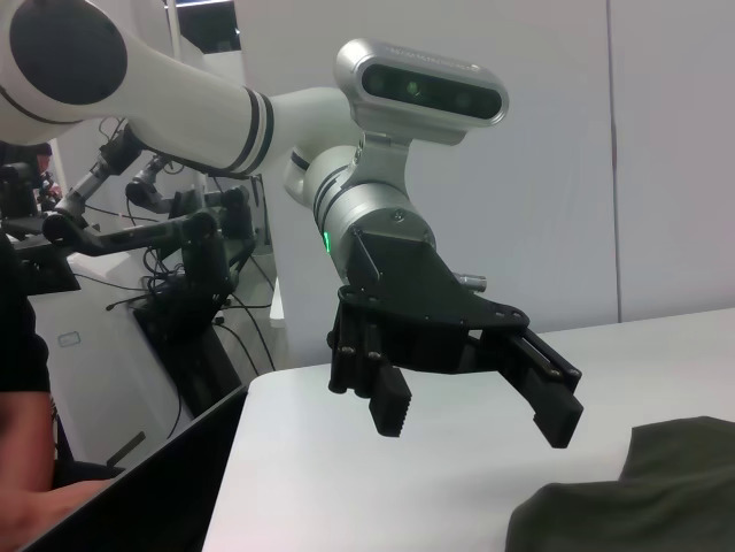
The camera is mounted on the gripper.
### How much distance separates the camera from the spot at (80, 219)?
1420 mm

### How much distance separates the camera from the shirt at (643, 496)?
465 mm

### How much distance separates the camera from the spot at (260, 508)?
514 mm

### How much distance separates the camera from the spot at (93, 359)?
1643 mm

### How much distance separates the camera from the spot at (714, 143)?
756 mm

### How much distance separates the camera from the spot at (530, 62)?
721 mm

